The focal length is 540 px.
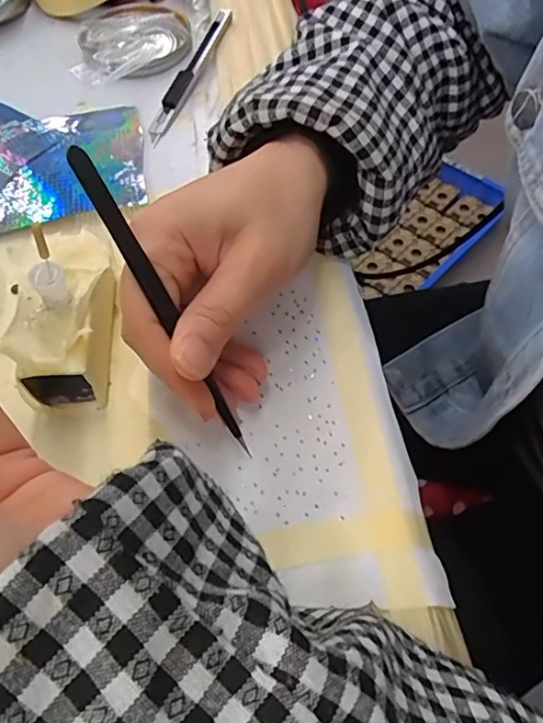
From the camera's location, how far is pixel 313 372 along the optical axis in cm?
25.8

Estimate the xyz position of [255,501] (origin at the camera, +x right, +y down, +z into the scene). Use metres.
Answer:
(-0.006, 0.058, 0.225)

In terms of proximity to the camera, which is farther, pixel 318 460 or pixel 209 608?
pixel 318 460

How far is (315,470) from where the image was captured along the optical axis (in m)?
0.229

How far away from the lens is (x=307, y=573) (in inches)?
8.23

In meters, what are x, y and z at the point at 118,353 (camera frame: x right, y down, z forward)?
(-0.074, -0.004, 0.264)

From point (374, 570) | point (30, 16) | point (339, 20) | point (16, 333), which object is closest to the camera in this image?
point (374, 570)

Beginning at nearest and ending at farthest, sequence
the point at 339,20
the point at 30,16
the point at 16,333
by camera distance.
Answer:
the point at 16,333 < the point at 339,20 < the point at 30,16

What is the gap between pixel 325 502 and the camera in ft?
0.732

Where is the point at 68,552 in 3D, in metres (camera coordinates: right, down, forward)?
(-0.036, 0.034, 0.096)

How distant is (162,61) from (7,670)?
39.9cm

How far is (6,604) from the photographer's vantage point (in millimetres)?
89

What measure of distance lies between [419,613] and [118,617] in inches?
5.67

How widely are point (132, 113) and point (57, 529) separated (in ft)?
1.121

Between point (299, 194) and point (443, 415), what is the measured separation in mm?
261

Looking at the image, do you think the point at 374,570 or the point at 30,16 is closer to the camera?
the point at 374,570

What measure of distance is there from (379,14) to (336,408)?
214 mm

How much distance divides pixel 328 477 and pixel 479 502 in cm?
31.4

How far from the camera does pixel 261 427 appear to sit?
0.241m

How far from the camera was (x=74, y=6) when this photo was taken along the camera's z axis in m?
0.420

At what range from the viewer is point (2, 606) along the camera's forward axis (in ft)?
0.292

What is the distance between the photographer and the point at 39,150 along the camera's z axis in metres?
0.339

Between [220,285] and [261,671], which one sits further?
[220,285]
